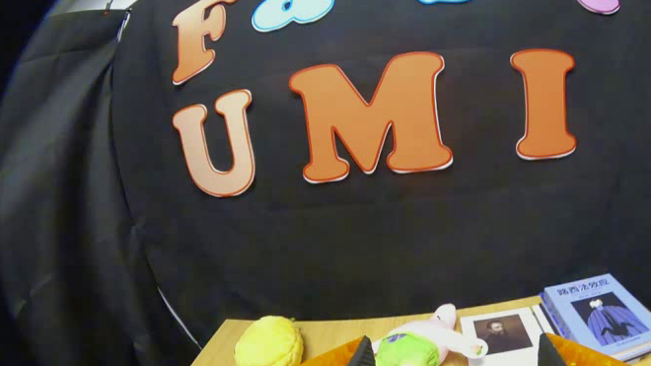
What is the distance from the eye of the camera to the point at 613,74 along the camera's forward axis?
1.730ft

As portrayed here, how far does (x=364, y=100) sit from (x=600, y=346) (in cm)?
73.5

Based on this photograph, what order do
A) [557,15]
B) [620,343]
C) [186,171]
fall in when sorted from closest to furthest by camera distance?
[620,343], [557,15], [186,171]

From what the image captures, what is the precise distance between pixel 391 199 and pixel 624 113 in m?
0.660

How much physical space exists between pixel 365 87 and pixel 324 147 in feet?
0.617

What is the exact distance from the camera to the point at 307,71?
0.761 metres

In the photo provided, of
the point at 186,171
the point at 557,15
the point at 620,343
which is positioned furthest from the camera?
the point at 186,171

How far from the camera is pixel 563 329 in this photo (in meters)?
0.380

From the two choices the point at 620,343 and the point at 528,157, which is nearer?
the point at 620,343

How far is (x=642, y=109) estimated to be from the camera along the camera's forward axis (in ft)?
1.667

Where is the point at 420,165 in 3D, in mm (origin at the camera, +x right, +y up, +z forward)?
(216, 48, 720)

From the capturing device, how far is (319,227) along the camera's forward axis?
32.45 inches

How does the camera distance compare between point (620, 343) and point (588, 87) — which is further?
point (588, 87)

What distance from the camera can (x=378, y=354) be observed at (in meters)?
0.495

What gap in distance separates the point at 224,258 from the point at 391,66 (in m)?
0.758

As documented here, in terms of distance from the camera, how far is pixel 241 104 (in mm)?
832

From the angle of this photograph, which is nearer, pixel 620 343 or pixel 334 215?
pixel 620 343

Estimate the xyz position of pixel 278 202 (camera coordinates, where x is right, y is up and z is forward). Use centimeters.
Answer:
(-12.5, -5.6, 84.6)

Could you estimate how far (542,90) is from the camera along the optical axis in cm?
60.1

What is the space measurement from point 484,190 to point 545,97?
0.305 meters

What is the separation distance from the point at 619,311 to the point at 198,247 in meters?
1.088

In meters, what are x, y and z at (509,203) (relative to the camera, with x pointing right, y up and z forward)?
(0.430, -0.054, 0.672)

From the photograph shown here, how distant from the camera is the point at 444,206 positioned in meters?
0.721
